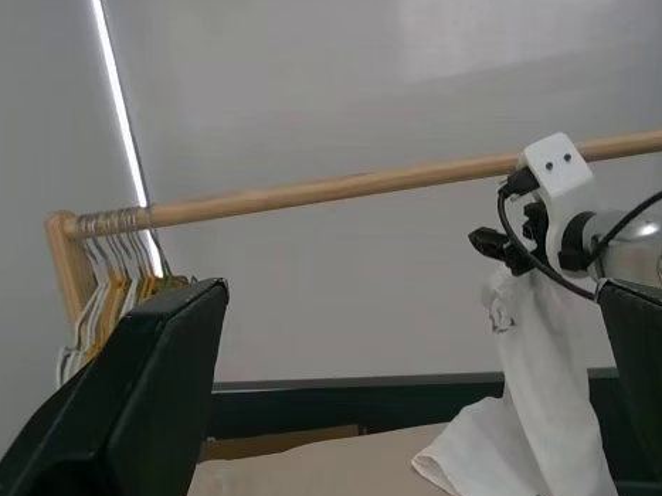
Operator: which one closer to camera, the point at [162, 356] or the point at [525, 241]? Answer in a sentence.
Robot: For the point at [162, 356] versus the point at [525, 241], closer to the camera is the point at [162, 356].
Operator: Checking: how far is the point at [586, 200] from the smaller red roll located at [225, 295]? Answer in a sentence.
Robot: I can't tell, because I don't see any smaller red roll.
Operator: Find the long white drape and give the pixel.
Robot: [543, 423]
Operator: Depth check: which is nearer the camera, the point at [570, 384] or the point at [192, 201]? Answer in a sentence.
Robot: Looking at the point at [570, 384] and the point at [192, 201], what sits nearer the lens is the point at [570, 384].
